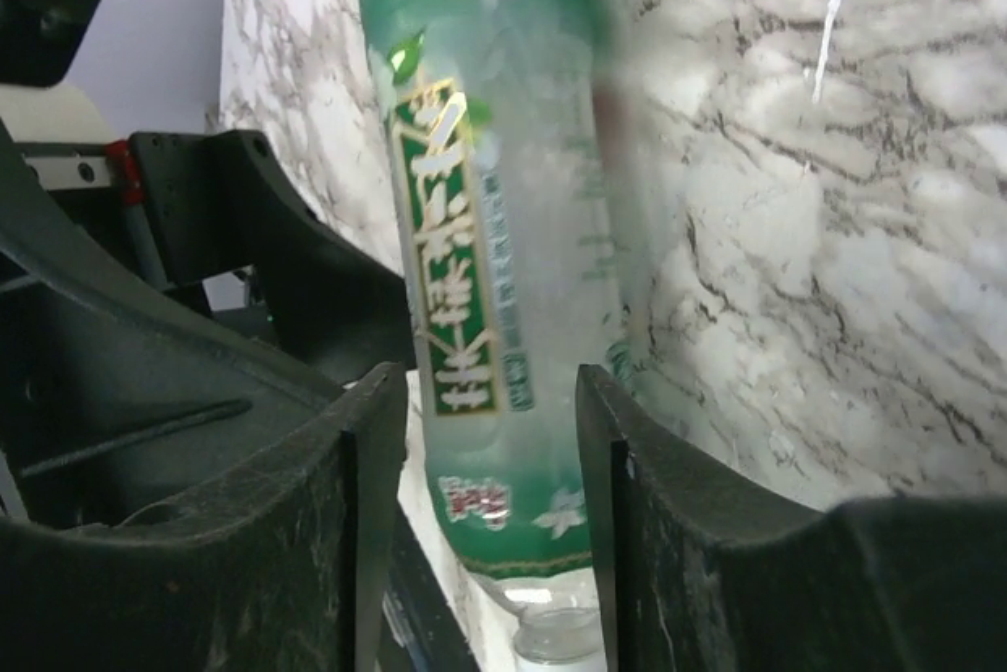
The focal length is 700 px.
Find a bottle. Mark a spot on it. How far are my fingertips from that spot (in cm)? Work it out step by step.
Where the fingertips would meet: pixel (487, 375), depth ≈ 14.9 cm
Bottle: pixel (483, 20), depth ≈ 16.9 cm
Ahead = object depth - fingertip depth = 16.9 - 14.9 = 2.0 cm
Right of the fingertips ≈ -0.2 cm
Down from the fingertips ≈ -8.3 cm
Total distance = sqrt(ahead^2 + right^2 + down^2) = sqrt(2.0^2 + (-0.2)^2 + (-8.3)^2) = 8.5 cm
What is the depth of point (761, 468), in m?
0.178
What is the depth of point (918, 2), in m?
0.134
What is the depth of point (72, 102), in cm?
21.2
